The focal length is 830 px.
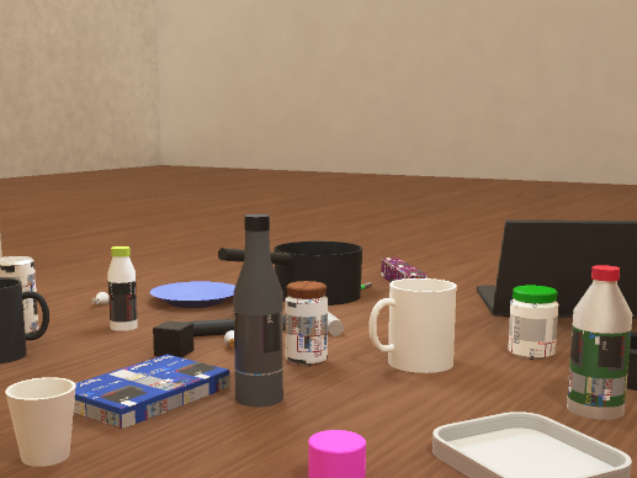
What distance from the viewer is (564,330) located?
4.496 feet

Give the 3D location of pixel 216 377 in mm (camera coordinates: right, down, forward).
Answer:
(-131, 177, 1051)

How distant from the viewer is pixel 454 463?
83.5 cm

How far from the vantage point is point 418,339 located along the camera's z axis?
3.732 ft

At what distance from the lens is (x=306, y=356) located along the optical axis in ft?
3.806

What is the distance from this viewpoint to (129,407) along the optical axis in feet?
3.063

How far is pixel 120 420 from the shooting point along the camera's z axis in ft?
3.041

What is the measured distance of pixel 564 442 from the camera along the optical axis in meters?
0.896

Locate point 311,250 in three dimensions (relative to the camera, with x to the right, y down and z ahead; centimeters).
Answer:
(-1.5, 2.4, 168.6)

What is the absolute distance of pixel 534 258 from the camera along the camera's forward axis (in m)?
1.391

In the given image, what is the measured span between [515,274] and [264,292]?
57.9cm

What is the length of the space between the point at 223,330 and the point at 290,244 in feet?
1.253

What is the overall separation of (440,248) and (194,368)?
1.220 m
